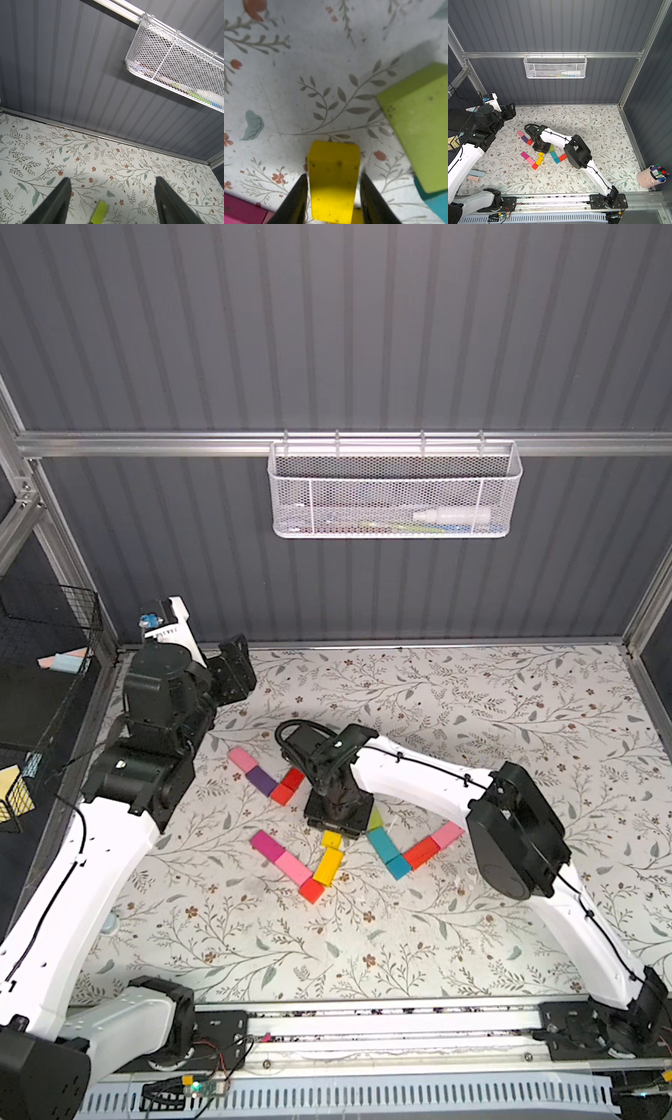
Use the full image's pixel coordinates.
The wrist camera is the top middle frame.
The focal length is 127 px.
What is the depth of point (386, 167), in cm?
8.6
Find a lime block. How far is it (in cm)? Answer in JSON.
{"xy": [432, 127], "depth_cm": 5.5}
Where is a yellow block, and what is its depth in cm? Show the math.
Position in the image: (333, 180)
Endpoints: (307, 180), (356, 185)
Apparent span = sqrt((356 - 307)^2 + (185 - 180)^2) = 49 px
Real span ≈ 3.0 cm
Depth = focal length * real span / apparent span = 127 * 3.0 / 49 = 7.8 cm
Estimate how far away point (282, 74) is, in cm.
6.8
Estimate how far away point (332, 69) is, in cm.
6.4
